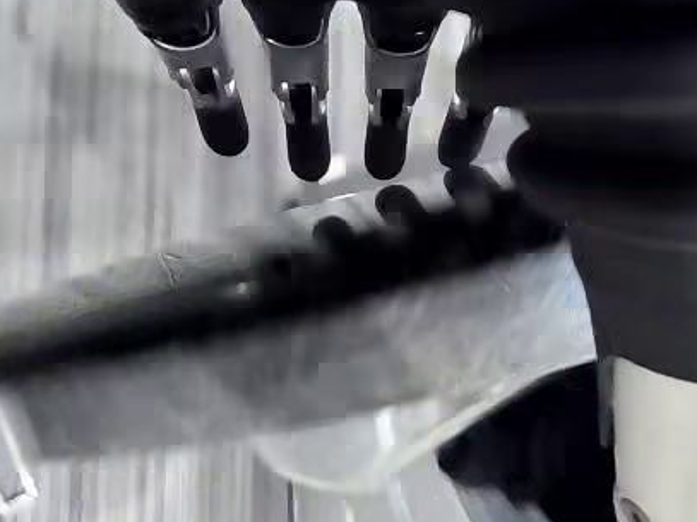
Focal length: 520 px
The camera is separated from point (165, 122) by 0.645 metres.
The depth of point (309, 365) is 0.156 metres.
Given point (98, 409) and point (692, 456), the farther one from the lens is point (98, 409).
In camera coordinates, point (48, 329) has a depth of 0.168 metres.
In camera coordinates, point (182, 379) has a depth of 0.160 metres.
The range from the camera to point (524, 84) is 0.063 metres.
